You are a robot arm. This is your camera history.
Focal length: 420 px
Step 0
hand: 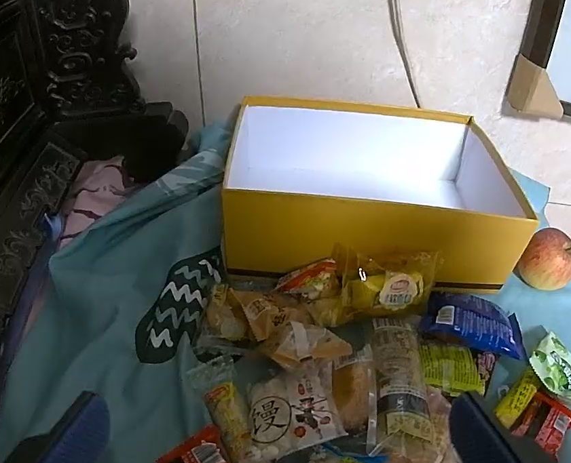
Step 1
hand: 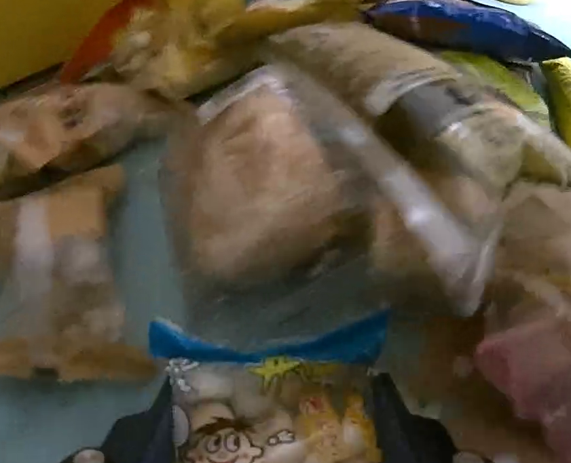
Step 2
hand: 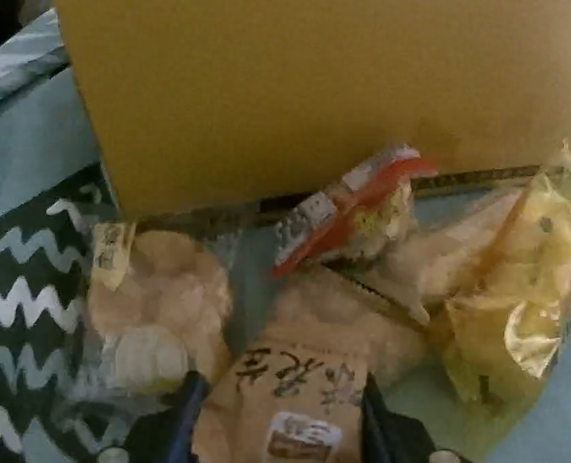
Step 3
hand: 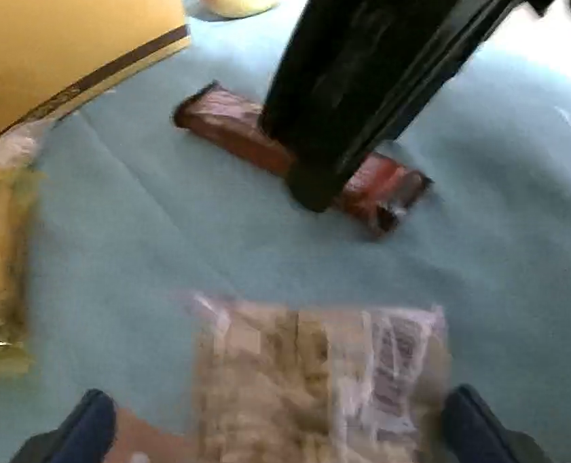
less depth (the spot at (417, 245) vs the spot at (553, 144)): The spot at (417, 245)
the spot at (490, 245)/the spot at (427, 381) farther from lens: The spot at (490, 245)
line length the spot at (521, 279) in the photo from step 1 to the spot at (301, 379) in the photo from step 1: 63 millimeters
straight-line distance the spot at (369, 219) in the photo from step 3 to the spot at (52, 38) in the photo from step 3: 211 millimeters
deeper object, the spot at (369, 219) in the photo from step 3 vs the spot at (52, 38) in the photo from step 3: The spot at (52, 38) in the photo from step 3
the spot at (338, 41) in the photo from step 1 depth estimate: 127 millimeters
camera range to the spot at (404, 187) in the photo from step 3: 157 millimeters
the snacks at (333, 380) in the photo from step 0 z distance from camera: 338 millimeters
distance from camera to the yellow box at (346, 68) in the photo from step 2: 126 millimeters
